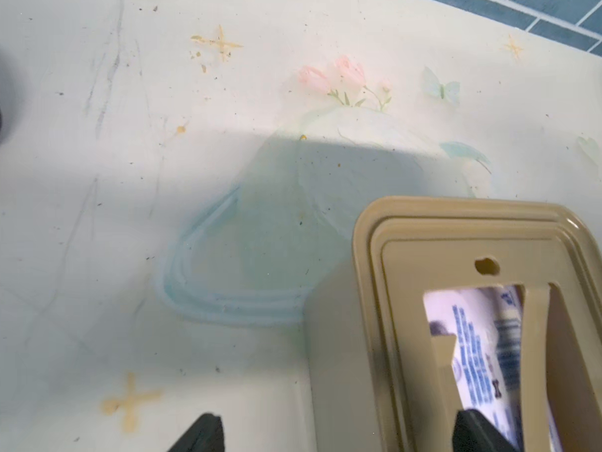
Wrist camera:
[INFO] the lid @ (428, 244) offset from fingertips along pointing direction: 46 mm
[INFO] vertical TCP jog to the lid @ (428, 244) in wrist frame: Up by 26 mm
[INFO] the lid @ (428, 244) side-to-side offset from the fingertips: Right by 33 mm
